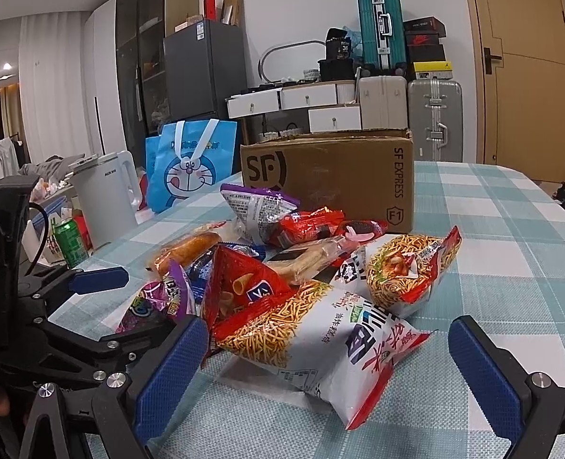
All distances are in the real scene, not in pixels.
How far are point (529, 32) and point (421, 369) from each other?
316.7 centimetres

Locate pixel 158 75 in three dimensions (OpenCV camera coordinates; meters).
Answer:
(-1.345, -1.578, 2.546)

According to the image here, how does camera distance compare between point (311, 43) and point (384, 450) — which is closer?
point (384, 450)

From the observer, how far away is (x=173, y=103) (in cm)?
250.5

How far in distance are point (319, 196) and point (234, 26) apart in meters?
2.82

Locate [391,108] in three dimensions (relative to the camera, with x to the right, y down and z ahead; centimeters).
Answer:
(75.0, -87.3, 184.6)

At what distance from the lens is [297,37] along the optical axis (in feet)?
7.64

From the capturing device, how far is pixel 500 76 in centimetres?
181.1

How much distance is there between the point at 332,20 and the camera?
84.79 inches

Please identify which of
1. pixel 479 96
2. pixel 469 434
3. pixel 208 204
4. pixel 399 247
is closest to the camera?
pixel 469 434

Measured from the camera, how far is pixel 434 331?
0.607 feet

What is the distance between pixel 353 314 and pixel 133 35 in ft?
12.01

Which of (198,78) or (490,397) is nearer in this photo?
(490,397)

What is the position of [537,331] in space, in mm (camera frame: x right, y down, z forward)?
(188, 78, 147)

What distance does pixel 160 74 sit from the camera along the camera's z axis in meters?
2.54

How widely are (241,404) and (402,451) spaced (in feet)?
0.33

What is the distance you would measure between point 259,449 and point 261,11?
3.18 metres

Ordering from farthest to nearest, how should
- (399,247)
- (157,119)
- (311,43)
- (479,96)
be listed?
(157,119) > (311,43) > (479,96) > (399,247)

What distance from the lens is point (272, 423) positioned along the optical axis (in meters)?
0.14

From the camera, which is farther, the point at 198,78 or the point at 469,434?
the point at 198,78

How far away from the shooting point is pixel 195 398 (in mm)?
167

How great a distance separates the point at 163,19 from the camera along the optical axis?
7.438 ft

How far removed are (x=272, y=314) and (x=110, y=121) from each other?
3868mm
